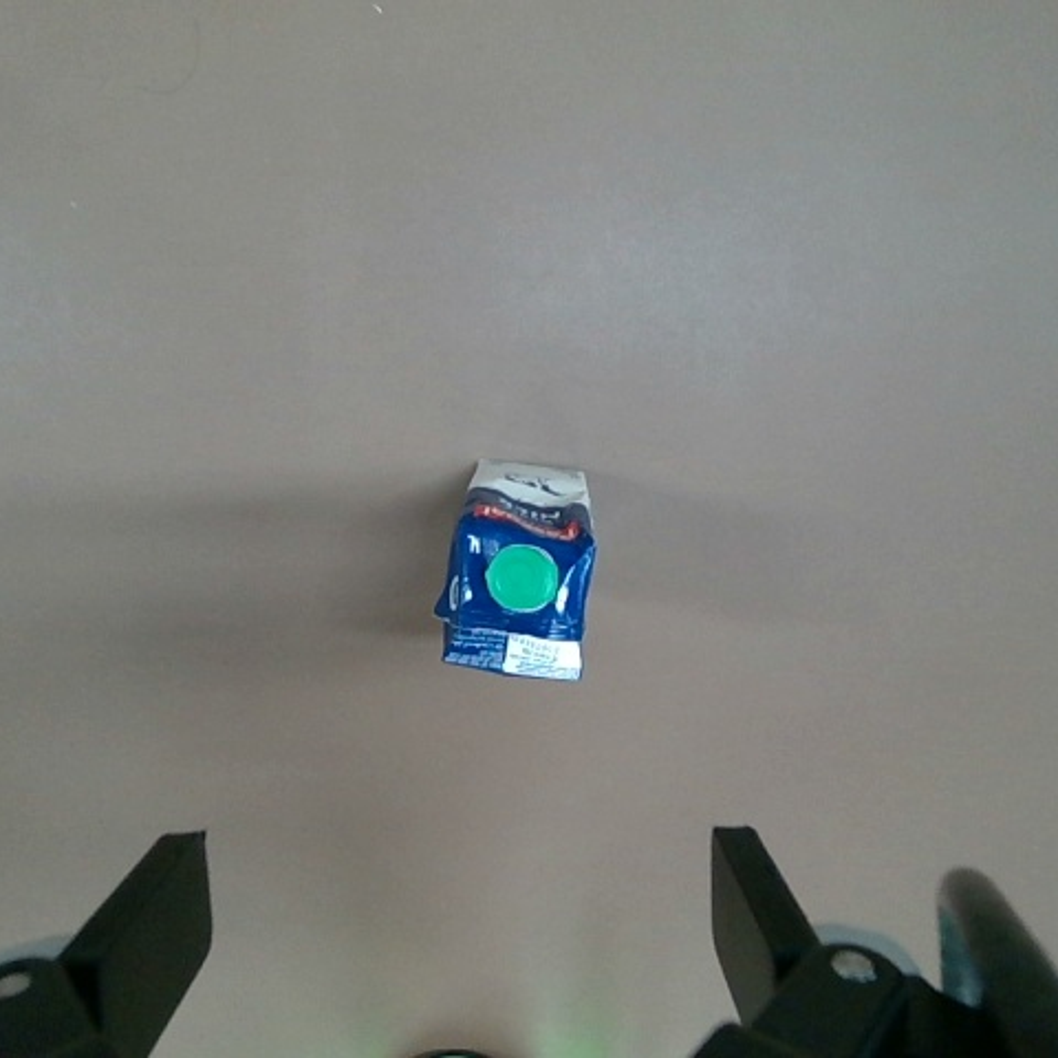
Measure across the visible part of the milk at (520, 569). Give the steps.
Physical span ≈ 6.8 cm
Edge pixels: (451, 561), (589, 577)
Span in the image = √((589 − 451)² + (577 − 561)²) = 139 px
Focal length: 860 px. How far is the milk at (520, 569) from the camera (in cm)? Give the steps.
Depth = focal length × physical span / span in the image = 860 × 6.8 / 139 = 42.1 cm
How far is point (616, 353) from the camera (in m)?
0.588
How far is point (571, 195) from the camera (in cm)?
56.9
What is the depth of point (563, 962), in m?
0.678
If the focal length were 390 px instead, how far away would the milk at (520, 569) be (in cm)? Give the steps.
Depth = focal length × physical span / span in the image = 390 × 6.8 / 139 = 19.1 cm
